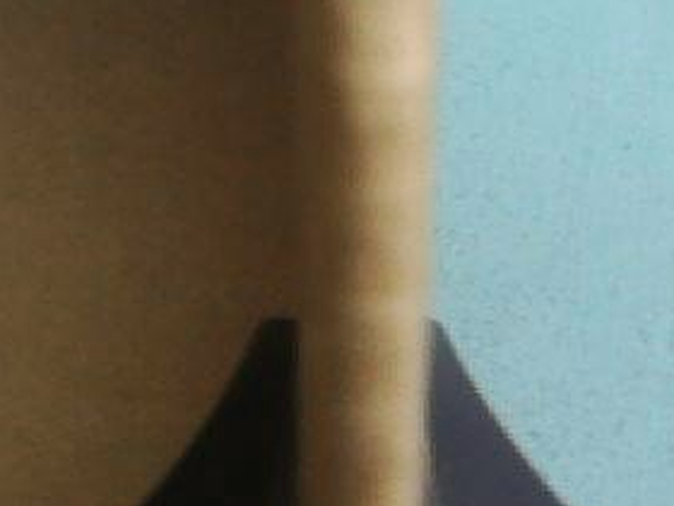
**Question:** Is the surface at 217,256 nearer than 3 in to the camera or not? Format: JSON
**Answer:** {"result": false}

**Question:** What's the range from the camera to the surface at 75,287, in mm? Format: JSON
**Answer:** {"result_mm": 156}

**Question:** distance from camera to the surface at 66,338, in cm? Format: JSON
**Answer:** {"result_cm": 15.8}

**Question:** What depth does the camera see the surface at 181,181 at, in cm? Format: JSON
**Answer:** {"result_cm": 15.2}

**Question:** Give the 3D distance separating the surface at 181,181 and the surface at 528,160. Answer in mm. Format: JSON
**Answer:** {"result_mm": 299}

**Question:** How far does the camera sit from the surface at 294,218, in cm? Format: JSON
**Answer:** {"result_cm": 15.4}

